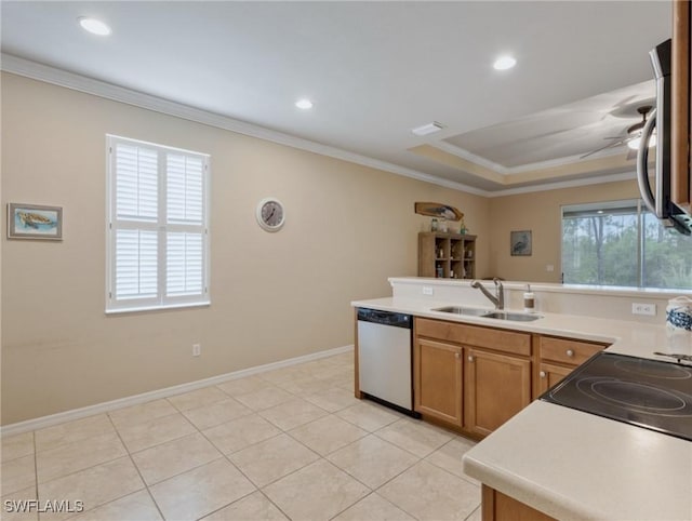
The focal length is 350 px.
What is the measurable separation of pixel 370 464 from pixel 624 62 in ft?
11.2

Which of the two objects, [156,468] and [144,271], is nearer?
[156,468]

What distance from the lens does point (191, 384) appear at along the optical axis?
349 cm

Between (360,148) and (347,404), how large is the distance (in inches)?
127

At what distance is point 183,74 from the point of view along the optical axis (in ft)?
9.13

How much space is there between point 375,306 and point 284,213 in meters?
1.78

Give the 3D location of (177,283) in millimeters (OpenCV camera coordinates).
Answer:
(-1644, 227, 3416)

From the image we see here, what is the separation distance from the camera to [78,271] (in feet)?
9.44

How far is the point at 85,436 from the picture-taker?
2.59 meters

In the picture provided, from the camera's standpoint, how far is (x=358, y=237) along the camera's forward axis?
505cm

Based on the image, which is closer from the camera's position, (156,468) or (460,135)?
(156,468)

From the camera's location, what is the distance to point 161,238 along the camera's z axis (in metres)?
3.32

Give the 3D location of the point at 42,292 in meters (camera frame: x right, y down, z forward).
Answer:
(-2.36, 0.25, 2.72)

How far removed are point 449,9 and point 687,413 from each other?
7.36 feet

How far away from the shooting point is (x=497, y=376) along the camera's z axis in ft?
7.65

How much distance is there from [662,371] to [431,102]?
9.26 ft

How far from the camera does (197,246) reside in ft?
11.6

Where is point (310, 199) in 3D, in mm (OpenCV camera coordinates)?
(-450, -783, 4477)

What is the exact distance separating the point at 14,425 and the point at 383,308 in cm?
294

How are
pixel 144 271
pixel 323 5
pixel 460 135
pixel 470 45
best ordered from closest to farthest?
pixel 323 5 → pixel 470 45 → pixel 144 271 → pixel 460 135

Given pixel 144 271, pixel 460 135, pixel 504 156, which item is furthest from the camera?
pixel 504 156

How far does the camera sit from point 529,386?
219 centimetres
